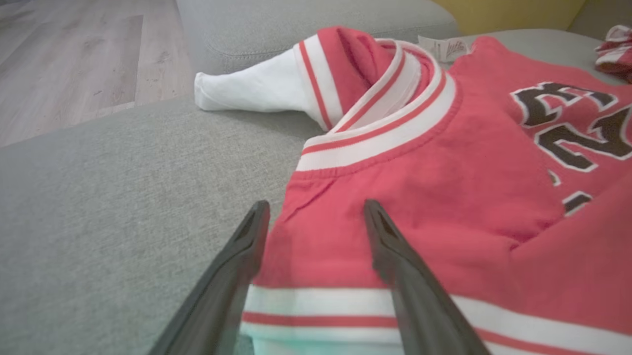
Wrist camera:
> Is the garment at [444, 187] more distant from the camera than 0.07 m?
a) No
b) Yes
b)
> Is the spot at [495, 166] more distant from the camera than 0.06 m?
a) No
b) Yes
b)
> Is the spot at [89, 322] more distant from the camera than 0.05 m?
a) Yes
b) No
a)
